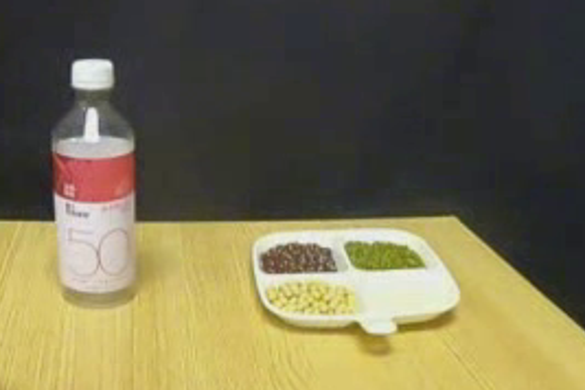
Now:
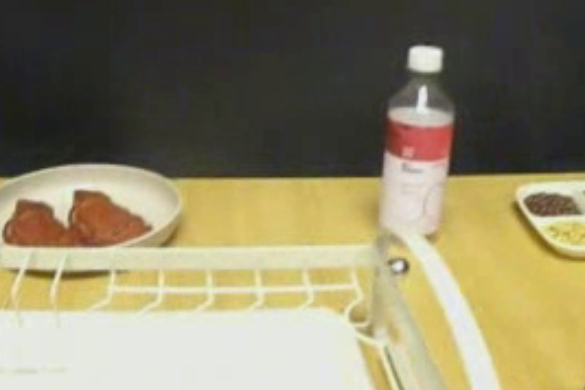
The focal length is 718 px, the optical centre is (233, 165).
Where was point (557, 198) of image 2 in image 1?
[311, 250]
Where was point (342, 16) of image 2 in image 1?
[89, 34]
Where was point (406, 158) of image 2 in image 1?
[68, 198]
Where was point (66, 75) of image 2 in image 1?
out of view
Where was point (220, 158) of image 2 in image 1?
out of view
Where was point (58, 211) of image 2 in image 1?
out of view
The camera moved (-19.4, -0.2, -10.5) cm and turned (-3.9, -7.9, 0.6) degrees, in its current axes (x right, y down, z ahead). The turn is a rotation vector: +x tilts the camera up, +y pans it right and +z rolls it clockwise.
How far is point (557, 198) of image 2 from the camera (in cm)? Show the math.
Same point in image 1: (311, 250)
Lens distortion: too large to triangulate
Depth ≈ 68.0 cm
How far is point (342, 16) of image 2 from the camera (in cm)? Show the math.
Same point in image 1: (89, 34)
Lens distortion: too large to triangulate
Depth ≈ 80.8 cm
